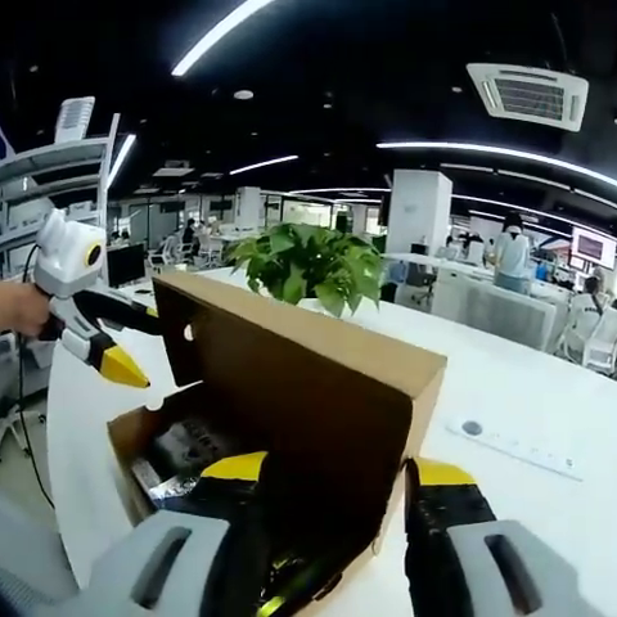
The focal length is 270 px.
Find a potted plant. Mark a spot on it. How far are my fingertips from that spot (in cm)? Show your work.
Where the fingertips would meet: pixel (358, 440), depth ≈ 12.8 cm
Potted plant: pixel (300, 262), depth ≈ 57.5 cm
Forward = object depth − fingertip depth = 57.5 − 12.8 = 44.7 cm
Right of the fingertips ≈ -8.8 cm
Down from the fingertips ≈ -20.1 cm
Distance = √(forward² + right² + down²) = √(44.7² + (-8.8)² + (-20.1)²) = 49.8 cm
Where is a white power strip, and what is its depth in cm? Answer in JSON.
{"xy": [471, 429], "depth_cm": 41.2}
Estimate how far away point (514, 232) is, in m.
2.129
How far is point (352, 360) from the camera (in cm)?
10.2
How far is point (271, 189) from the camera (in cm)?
571.1
